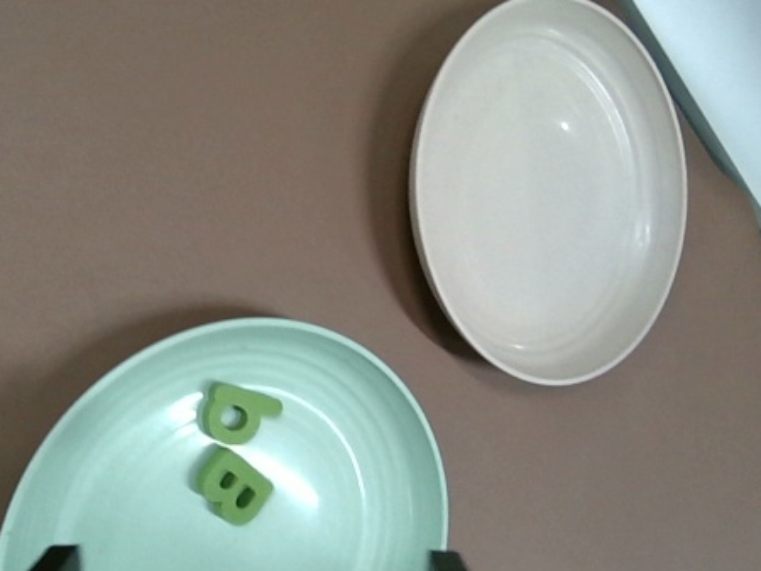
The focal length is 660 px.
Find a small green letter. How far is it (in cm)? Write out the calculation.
Location: (235, 489)
Opposite edges: (214, 508), (249, 465)
Size in the image = sqrt((249 - 214)^2 + (508 - 465)^2) = 55 px
Real size ≈ 2.3 cm
Distance from the camera = focal length * real size / size in the image = 660 * 2.3 / 55 = 27.6 cm
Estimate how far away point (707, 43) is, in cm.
42.8
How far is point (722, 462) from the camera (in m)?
0.466
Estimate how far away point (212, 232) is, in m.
0.278
